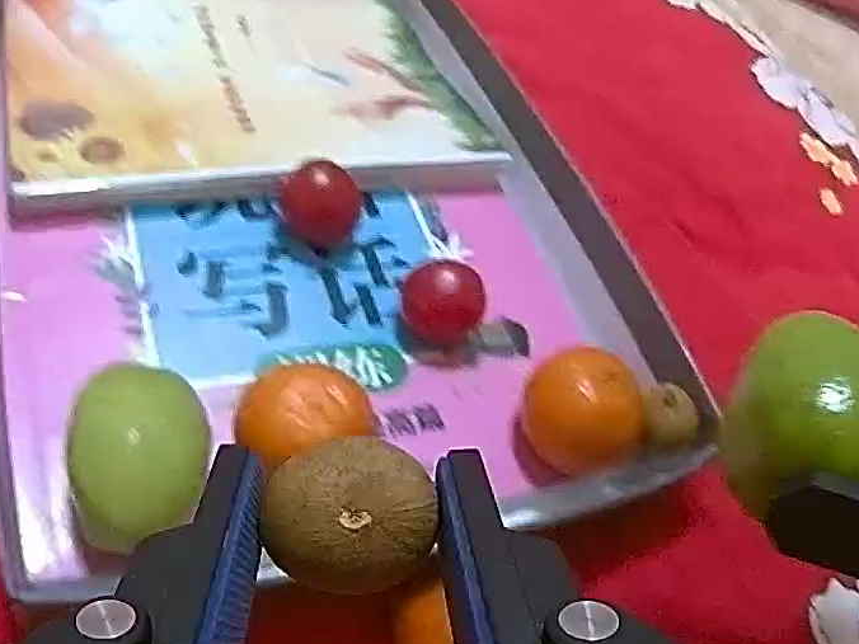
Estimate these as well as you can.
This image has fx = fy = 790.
Q: Would the red tomato at (439, 296) make it through a 0.01 metres-wide passage?
A: no
Q: distance camera the green apple at (135, 422)
I need it in metres.
A: roughly 0.182 metres
Q: What's the distance from my viewpoint to the red tomato at (439, 296)? I need it in metres.
A: roughly 0.259 metres
Q: For this image, determine the depth of the small brown fruit at (347, 513). I need it in metres.
A: roughly 0.105 metres
